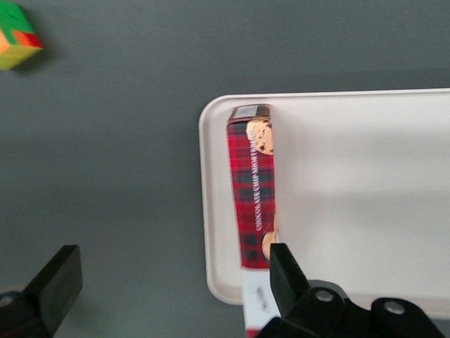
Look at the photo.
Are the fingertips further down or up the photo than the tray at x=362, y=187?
Down.
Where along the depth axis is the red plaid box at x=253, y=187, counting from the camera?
27.3 centimeters.
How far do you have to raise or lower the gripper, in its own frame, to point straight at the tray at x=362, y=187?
Down by 2.7 centimeters.
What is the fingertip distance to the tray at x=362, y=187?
26.1 centimeters.
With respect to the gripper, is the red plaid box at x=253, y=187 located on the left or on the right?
Right.
